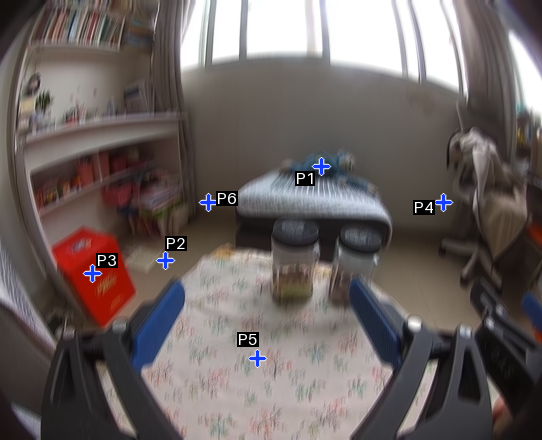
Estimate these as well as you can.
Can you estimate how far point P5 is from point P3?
0.652 m
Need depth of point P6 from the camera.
1.463 m
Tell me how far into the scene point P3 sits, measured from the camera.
0.543 m
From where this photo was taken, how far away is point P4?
1.063 m
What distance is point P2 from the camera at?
1.020 m
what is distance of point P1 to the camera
0.937 m
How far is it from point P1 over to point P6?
0.868 m
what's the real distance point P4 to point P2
1.813 m
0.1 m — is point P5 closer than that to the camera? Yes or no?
No
